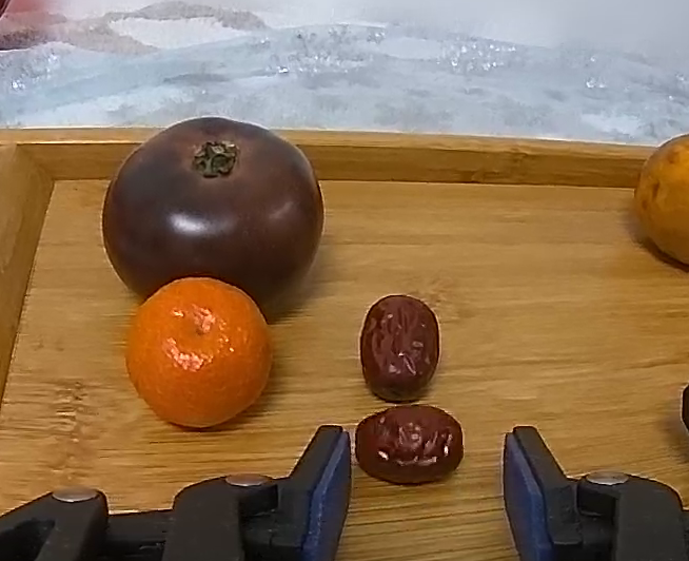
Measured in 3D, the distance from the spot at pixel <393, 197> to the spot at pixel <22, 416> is 162 mm.
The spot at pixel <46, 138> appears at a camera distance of 275 mm.
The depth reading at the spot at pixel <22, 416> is 192 mm.
